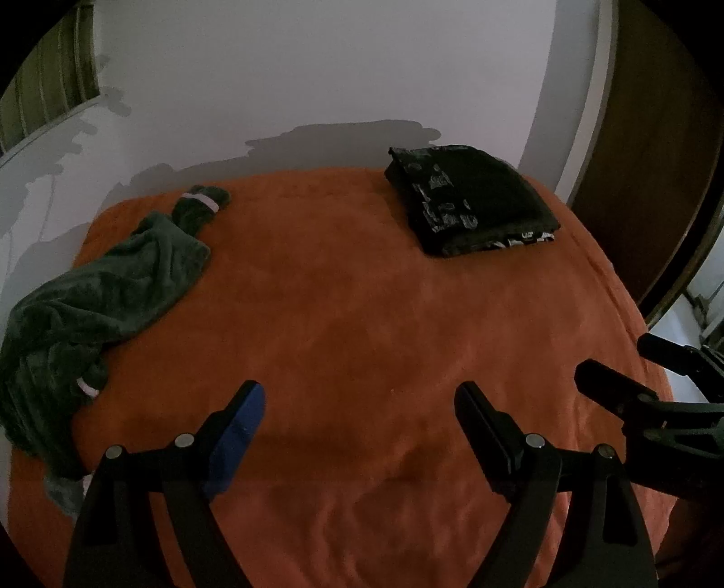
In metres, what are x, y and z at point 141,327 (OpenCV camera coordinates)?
(-0.315, 0.036, 0.309)

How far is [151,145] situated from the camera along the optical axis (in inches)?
25.25

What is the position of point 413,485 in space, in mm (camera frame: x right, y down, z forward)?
(55, 190, 242)

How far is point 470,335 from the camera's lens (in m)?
0.353

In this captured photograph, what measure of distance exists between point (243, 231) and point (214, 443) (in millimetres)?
462

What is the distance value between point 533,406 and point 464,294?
0.195 meters

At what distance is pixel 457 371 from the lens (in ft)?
1.054

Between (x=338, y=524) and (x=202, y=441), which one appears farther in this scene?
(x=338, y=524)

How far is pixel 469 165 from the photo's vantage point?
51.4 cm

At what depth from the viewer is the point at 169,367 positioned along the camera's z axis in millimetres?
301

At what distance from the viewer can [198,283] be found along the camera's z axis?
38.0cm

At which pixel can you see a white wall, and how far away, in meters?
[316, 81], 0.605 meters

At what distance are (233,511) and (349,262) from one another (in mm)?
379

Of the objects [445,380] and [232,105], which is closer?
[445,380]

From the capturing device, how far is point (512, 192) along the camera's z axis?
0.475 metres

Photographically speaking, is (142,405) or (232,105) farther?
(232,105)

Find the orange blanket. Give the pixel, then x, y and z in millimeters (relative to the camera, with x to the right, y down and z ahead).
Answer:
(353, 308), at (-10, 8, 371)

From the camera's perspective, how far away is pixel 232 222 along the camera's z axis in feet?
1.575
